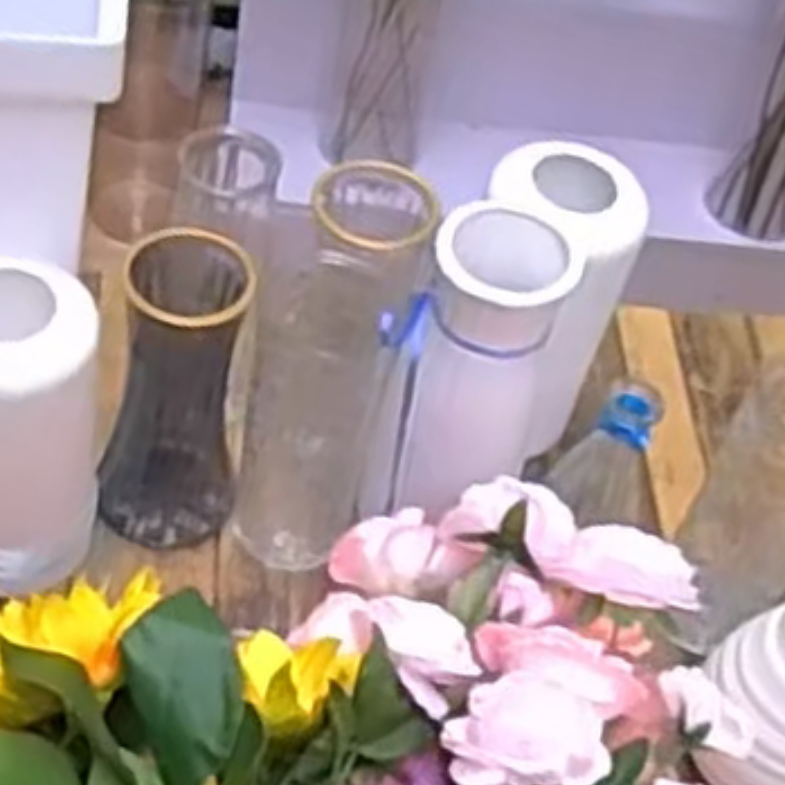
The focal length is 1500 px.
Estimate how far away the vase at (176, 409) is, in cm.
85.1
